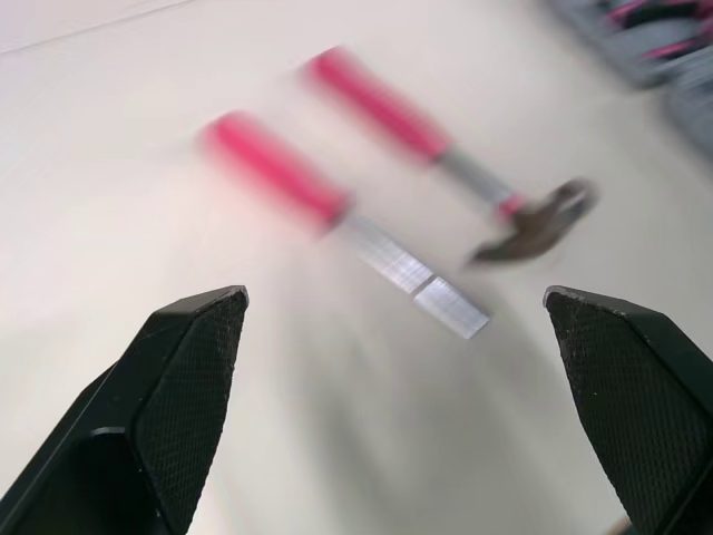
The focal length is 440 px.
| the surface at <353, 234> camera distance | 21.2cm |
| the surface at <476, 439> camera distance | 17.0cm |
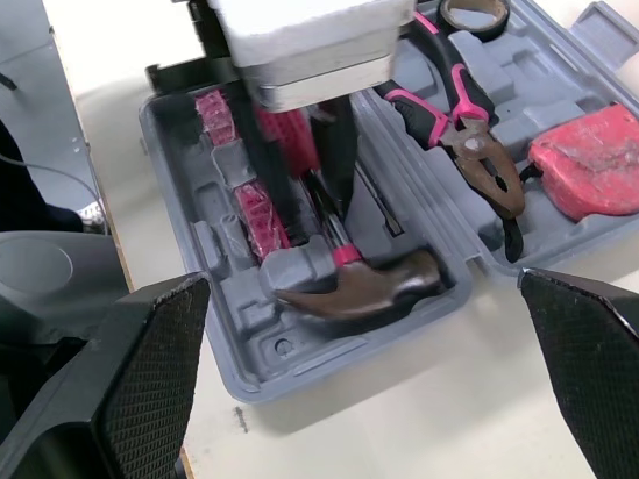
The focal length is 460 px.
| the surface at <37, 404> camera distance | 5.8cm |
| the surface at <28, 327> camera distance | 33.3cm |
